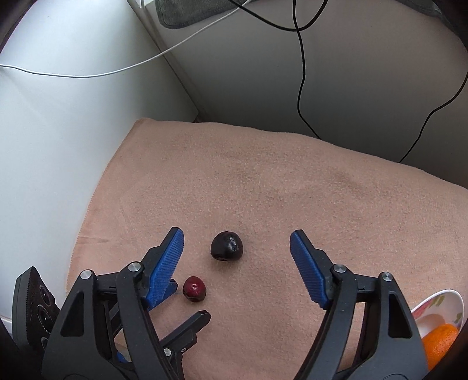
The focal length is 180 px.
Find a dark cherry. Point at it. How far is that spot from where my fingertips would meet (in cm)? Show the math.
Where the fingertips would meet: pixel (236, 234), depth ≈ 12.9 cm
Dark cherry: pixel (226, 245), depth ≈ 13.5 cm
Forward = object depth − fingertip depth = 13.5 − 12.9 = 0.6 cm
Right of the fingertips ≈ -0.8 cm
Down from the fingertips ≈ 1.1 cm
Total distance = √(forward² + right² + down²) = √(0.6² + (-0.8)² + 1.1²) = 1.5 cm
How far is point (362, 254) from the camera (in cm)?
11.7
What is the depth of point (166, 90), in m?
0.332
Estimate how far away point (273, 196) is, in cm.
16.2
